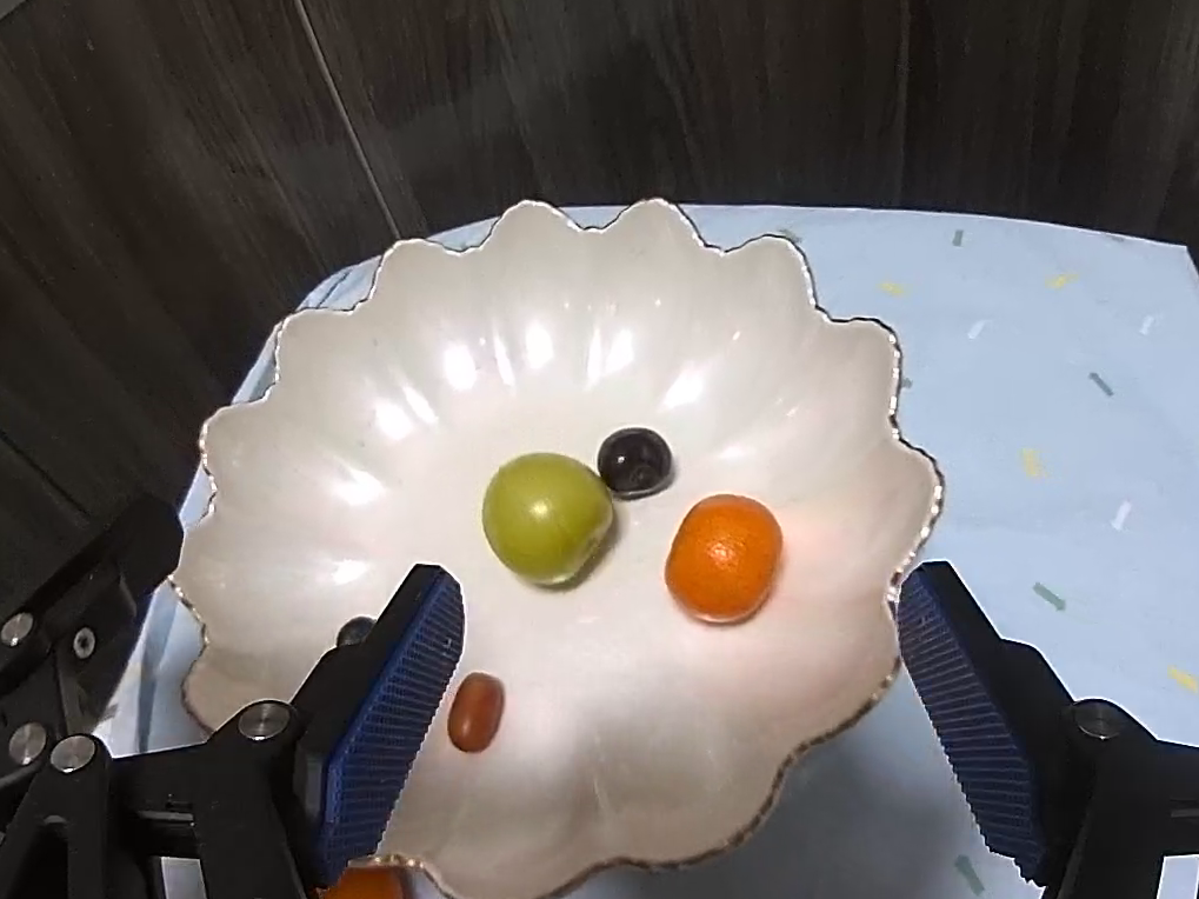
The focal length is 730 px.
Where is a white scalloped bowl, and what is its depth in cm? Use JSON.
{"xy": [652, 733], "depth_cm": 23.1}
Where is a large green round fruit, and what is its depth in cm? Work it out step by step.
Pixel: (547, 515)
Edge pixels: (491, 480), (596, 550)
Apparent size = sqrt((596 - 491)^2 + (550 - 480)^2) = 126 px
True size: about 4.6 cm
Depth = focal length * true size / apparent size = 730 * 4.6 / 126 = 26.7 cm
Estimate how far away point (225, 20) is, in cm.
32.7
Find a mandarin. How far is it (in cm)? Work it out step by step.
Pixel: (724, 558)
Edge pixels: (706, 620), (739, 495)
Apparent size = sqrt((739 - 706)^2 + (620 - 495)^2) = 129 px
True size: about 4.5 cm
Depth = focal length * true size / apparent size = 730 * 4.5 / 129 = 25.5 cm
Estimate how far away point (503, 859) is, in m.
0.178
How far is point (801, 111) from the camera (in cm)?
56.4
